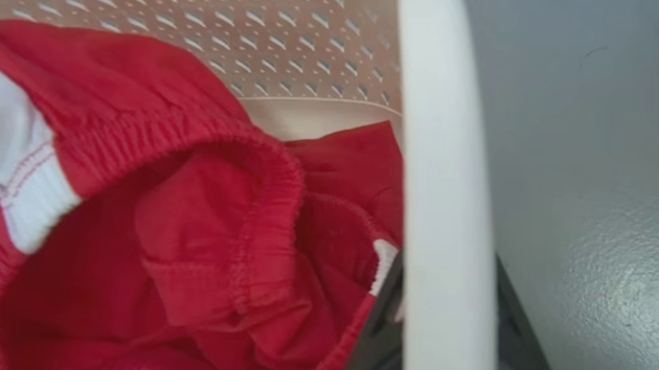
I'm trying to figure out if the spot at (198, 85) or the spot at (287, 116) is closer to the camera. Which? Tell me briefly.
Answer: That's the spot at (198, 85).
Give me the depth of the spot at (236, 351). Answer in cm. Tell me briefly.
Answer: It's about 15.8 cm away.
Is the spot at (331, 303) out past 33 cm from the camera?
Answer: No
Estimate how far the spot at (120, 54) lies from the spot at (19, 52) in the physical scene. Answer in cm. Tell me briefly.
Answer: Roughly 2.4 cm in a straight line.
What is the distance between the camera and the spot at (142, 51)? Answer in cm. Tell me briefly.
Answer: 15.8 cm from the camera.
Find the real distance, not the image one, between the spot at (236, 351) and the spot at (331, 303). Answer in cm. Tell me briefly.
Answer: Roughly 3.1 cm in a straight line.
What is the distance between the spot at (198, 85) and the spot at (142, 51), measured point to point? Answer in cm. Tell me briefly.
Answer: Approximately 1.8 cm.
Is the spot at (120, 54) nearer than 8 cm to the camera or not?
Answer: No
